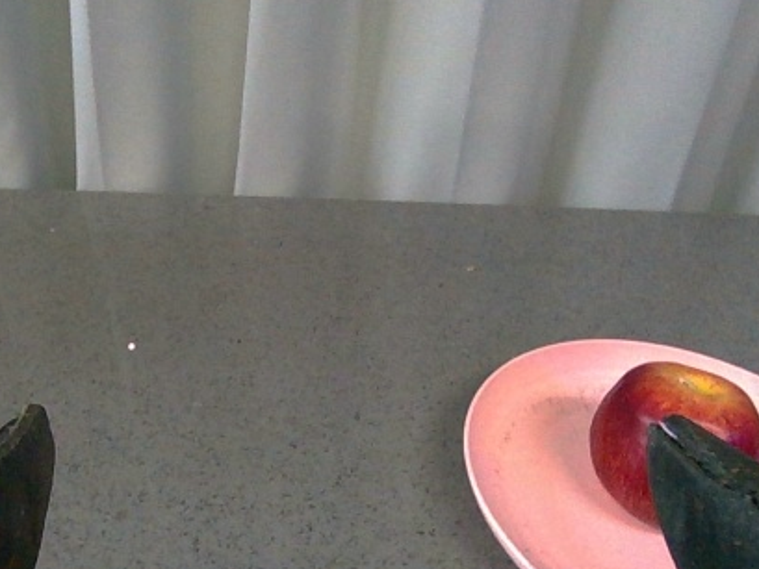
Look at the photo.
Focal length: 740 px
Sideways, where's the apple near (661, 390) compared to the fingertips (centimetres)? -> Approximately 18.1 cm to the right.
Looking down the gripper's axis, how far ahead of the tips is the apple near (661, 390) (centimetres)? -> Still 20.7 cm.
